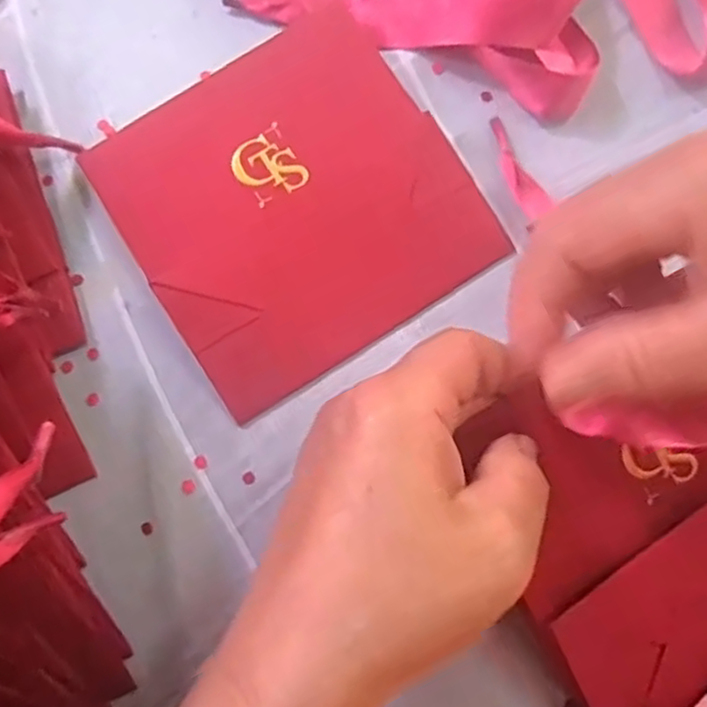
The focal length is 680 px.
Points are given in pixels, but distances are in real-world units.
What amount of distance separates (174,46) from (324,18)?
0.241ft

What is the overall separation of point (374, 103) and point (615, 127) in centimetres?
11.0

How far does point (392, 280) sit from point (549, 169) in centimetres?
8.9

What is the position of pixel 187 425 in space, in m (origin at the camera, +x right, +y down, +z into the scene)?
(-0.069, 0.030, 0.284)

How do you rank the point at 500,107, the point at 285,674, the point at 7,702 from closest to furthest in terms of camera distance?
the point at 285,674 → the point at 7,702 → the point at 500,107

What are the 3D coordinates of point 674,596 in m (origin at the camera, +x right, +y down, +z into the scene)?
(0.115, 0.086, 0.242)

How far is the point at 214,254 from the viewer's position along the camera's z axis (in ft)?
0.927

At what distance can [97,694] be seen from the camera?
244 millimetres

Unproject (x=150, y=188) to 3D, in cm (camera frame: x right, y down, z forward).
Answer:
(-8.8, -7.2, 29.2)

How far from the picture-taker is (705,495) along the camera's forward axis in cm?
24.5

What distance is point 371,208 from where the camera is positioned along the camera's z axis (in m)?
0.290

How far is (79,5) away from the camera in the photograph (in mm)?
331

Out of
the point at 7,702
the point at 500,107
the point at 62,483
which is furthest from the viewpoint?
the point at 500,107

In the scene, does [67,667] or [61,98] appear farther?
[61,98]

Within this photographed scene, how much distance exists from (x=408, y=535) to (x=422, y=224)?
158mm

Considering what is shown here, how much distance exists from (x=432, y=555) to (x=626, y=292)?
92 millimetres

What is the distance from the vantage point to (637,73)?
30.4 cm

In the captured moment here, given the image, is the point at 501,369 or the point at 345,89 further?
the point at 345,89

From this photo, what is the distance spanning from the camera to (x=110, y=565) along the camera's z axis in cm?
27.2

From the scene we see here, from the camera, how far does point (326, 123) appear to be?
296mm

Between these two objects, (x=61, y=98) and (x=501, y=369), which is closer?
(x=501, y=369)

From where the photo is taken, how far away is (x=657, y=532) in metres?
0.243

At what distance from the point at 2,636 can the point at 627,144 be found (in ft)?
1.008
